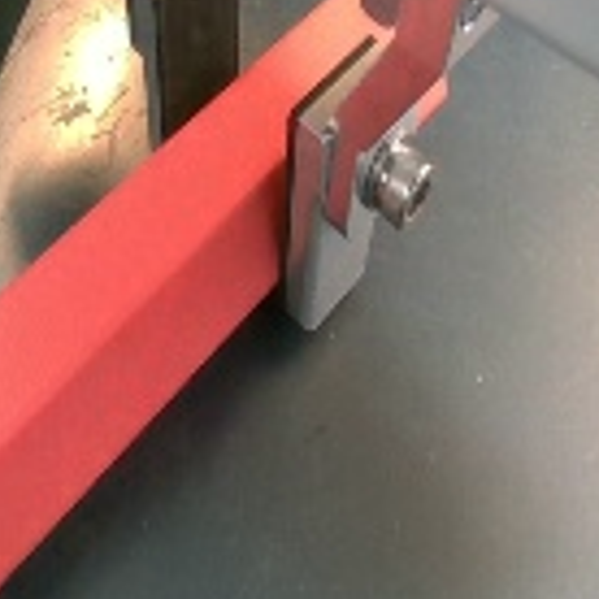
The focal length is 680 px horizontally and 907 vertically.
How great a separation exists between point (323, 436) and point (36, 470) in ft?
0.185

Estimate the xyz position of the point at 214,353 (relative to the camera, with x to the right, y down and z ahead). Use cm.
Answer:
(-1.8, 0.9, 14.4)

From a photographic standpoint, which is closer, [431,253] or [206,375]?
[206,375]

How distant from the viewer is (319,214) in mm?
136

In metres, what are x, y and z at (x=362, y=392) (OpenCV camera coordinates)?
(0.013, 0.015, 0.144)

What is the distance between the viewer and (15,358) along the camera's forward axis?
4.50 inches

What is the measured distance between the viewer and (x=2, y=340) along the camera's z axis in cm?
11.6

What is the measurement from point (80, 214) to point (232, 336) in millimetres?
43

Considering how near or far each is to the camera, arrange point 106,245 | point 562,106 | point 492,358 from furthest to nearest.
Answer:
point 562,106, point 492,358, point 106,245

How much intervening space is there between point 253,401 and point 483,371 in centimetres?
5.0

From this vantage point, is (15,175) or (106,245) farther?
(15,175)

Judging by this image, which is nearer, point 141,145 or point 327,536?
point 327,536

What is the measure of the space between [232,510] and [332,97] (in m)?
0.061

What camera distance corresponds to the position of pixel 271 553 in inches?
4.99

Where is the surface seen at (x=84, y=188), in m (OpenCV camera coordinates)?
(-0.051, -0.020, 0.158)

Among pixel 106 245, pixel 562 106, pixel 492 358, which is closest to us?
pixel 106 245

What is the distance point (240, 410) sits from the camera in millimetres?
139

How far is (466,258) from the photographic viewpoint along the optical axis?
0.163 meters

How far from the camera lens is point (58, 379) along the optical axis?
114 mm

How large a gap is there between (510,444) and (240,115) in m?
0.076

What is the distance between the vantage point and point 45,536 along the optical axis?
12.3 centimetres

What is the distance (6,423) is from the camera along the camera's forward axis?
0.357 feet
